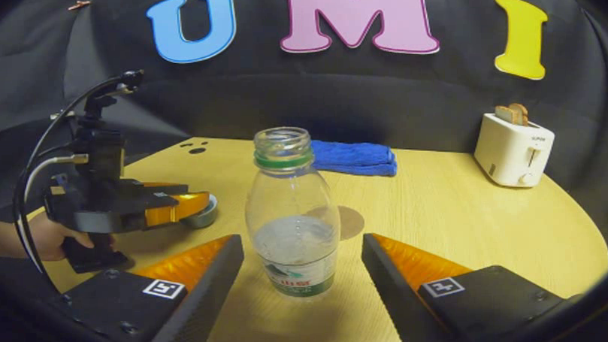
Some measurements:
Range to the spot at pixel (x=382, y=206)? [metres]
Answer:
0.386 meters.
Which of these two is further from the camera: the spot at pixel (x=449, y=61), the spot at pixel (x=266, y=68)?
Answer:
The spot at pixel (x=266, y=68).
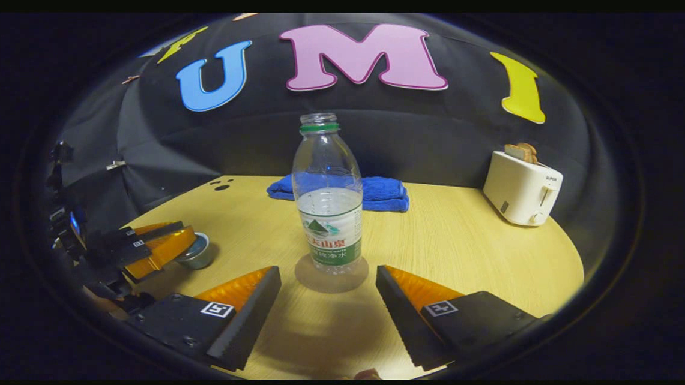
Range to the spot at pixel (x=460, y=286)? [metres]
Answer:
0.178 meters.
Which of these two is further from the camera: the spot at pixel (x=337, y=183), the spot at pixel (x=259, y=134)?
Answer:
The spot at pixel (x=259, y=134).
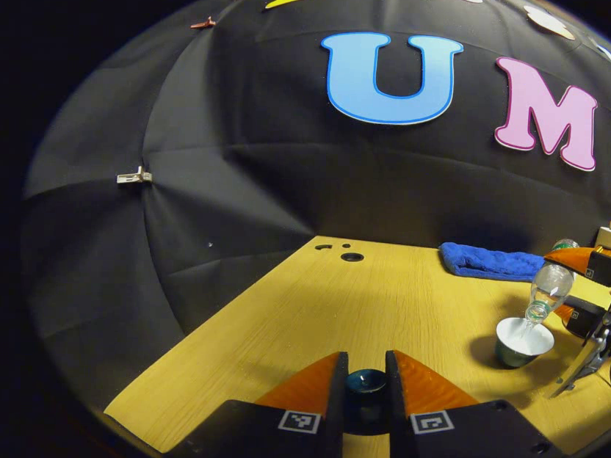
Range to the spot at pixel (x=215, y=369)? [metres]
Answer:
0.208 meters.
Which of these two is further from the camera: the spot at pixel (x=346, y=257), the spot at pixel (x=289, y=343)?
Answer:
The spot at pixel (x=346, y=257).
